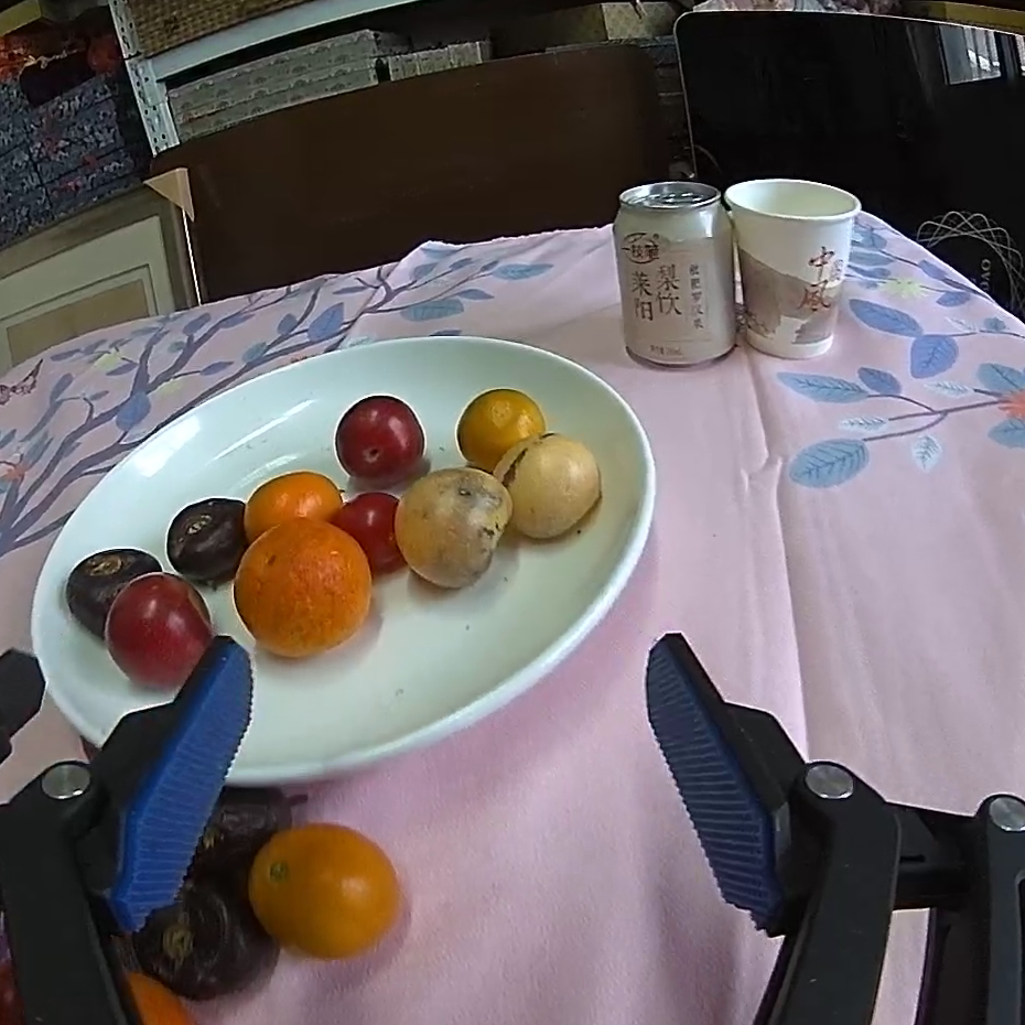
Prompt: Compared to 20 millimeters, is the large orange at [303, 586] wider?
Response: yes

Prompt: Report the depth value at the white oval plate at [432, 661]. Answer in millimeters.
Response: I'd say 220 millimeters.

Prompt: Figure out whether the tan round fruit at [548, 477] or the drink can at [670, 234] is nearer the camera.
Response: Should be the tan round fruit.

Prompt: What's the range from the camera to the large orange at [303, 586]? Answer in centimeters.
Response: About 21.1 centimeters from the camera.

